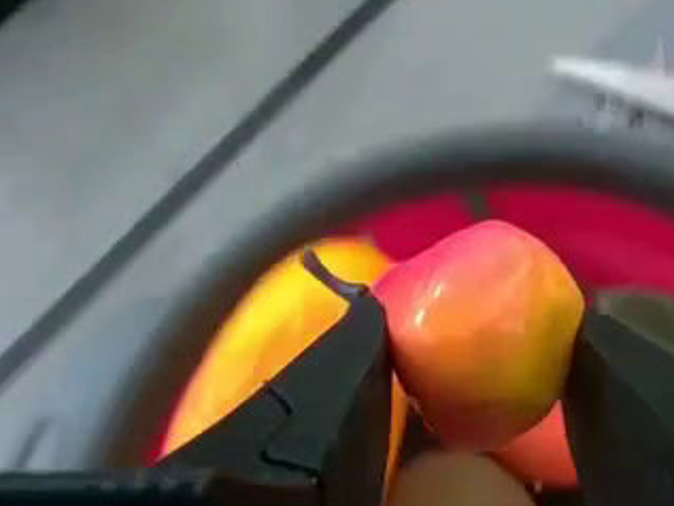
Along the viewing direction, how far away is the yellow-red fruit at pixel (483, 332)? Measure in mm. A rough figure will do.

87

How much more depth does the surface at (154, 209) have than the surface at (549, 262)? Measure in mm. A rough figure will do.

1651

Measured from the camera, is the surface at (536, 192) farther than the surface at (166, 198)? Yes or no?

No.

Estimate how far from the lens the surface at (90, 241) is. Measure in mm. A rough figure will do.

1786

Tell me how far it is between the surface at (90, 241) and the yellow-red fruit at pixel (483, 332). Measure in mm. A rough figure will do.

1811

Which is closest to the camera between the surface at (579, 339) and the surface at (298, 75)?

surface at (579, 339)

